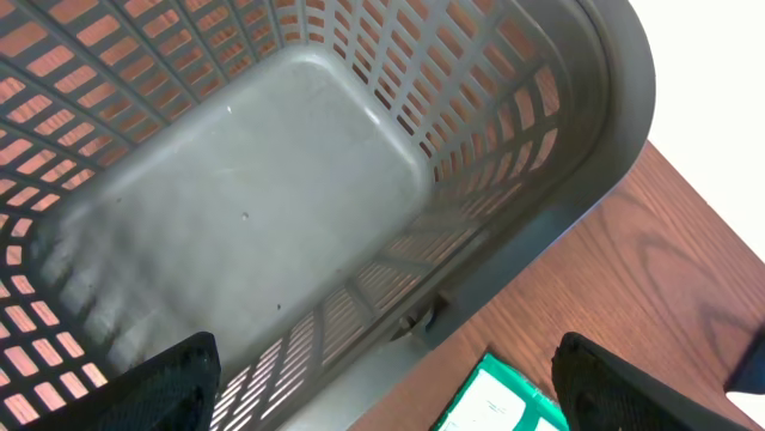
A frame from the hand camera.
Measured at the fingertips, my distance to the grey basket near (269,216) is 32.8 cm.
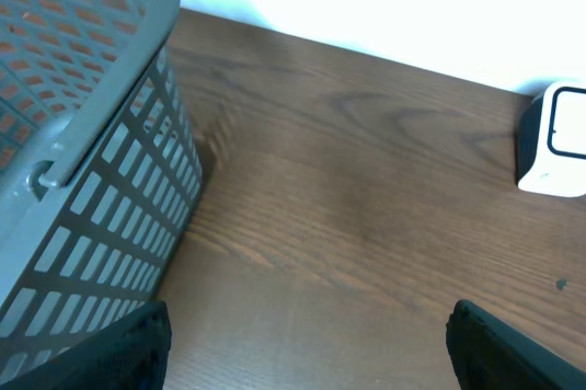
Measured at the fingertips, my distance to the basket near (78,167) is 14.7 cm.
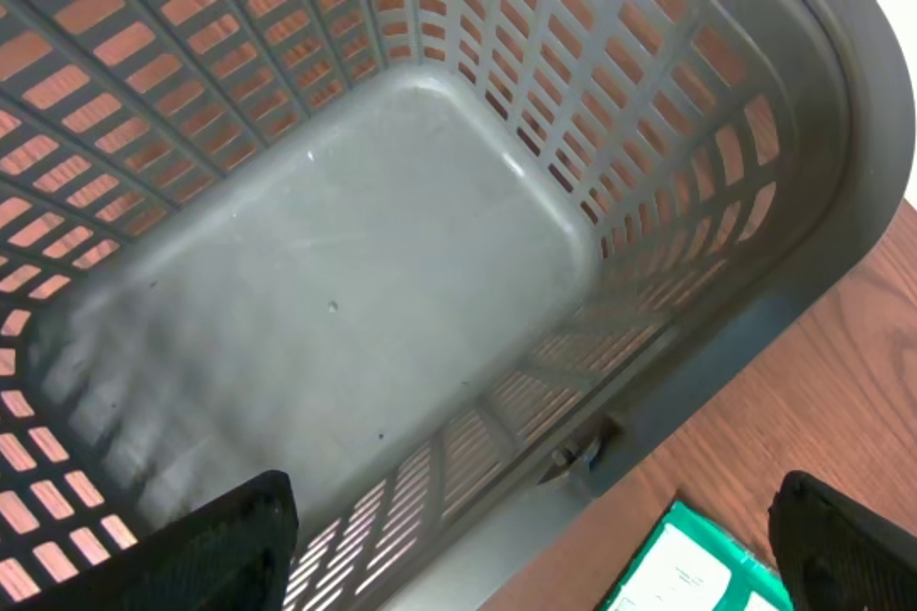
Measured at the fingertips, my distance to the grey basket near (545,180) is 35.7 cm.
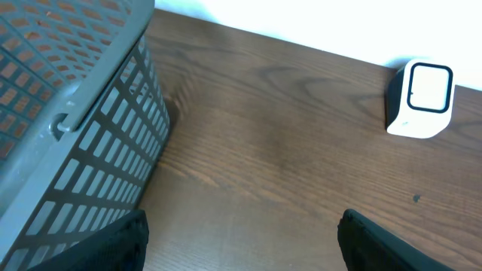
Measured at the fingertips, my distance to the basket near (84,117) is 14.7 cm.
